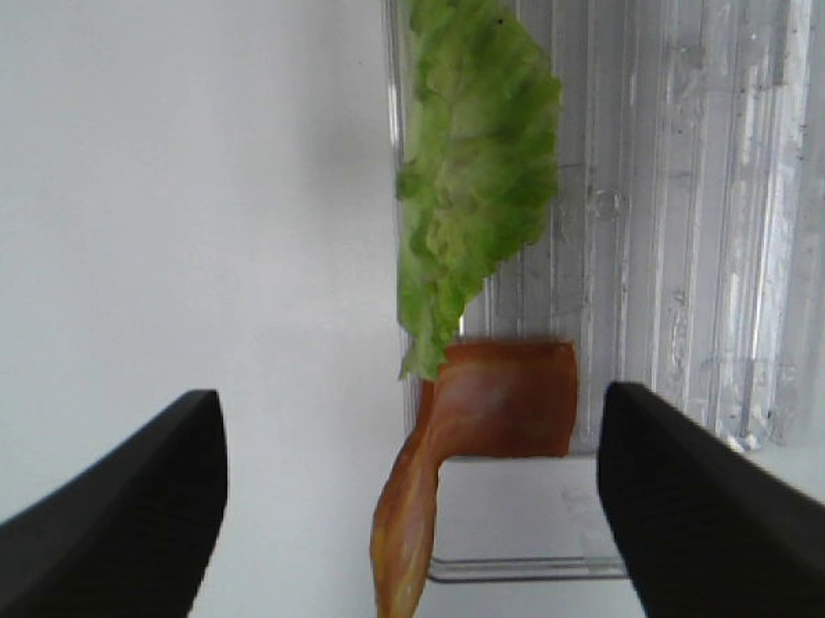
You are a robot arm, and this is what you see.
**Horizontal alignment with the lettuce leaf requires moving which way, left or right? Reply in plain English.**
Looks like right.

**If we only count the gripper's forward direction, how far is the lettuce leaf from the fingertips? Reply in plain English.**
Close to 11 centimeters.

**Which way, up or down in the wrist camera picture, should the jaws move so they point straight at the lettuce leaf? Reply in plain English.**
Head up to aim at the lettuce leaf.

